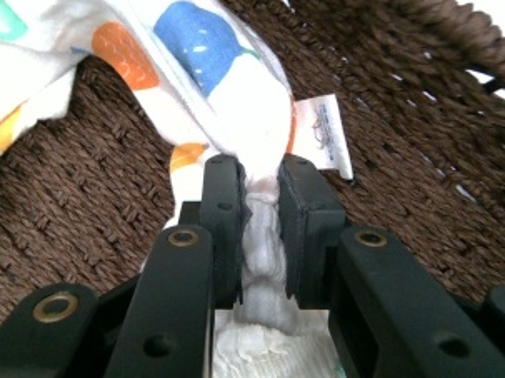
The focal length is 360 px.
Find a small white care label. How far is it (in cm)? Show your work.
Pixel: (322, 137)
Endpoints: (307, 98), (322, 168)
Apparent size = sqrt((322 - 307)^2 + (168 - 98)^2) = 72 px
Actual size ≈ 2.6 cm
Distance = focal length * actual size / apparent size = 360 * 2.6 / 72 = 13.0 cm
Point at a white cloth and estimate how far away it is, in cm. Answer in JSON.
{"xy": [210, 54], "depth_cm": 9.2}
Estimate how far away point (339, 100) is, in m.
0.140
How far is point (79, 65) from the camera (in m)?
0.149
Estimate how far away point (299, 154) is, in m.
0.131
